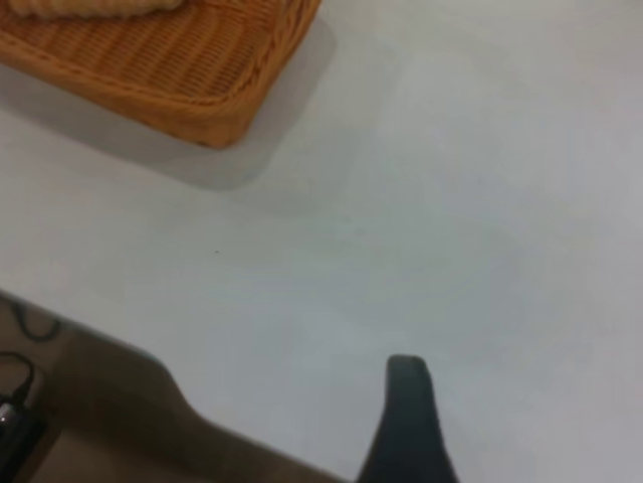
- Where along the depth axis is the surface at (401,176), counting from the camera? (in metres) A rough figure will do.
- That's 0.49 metres.
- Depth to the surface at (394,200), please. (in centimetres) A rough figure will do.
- The surface at (394,200) sits about 48 centimetres away.
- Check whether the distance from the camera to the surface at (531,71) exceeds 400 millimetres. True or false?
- true
